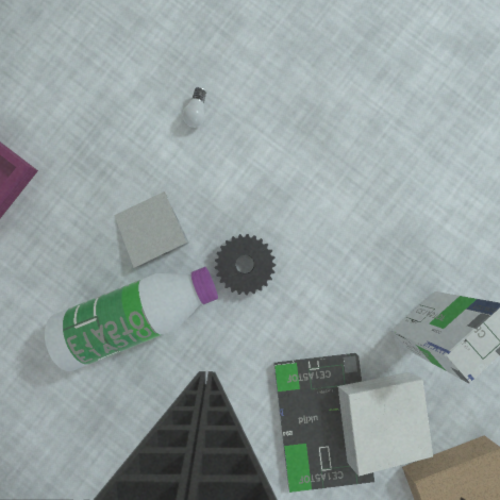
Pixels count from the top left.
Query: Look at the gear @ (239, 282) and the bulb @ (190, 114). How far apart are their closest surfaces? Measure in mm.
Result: 108
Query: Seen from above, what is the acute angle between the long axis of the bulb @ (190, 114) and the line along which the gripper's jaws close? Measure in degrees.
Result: 76
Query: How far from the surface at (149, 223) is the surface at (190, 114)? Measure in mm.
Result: 106
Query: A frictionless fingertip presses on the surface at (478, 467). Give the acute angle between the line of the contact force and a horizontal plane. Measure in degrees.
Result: 90
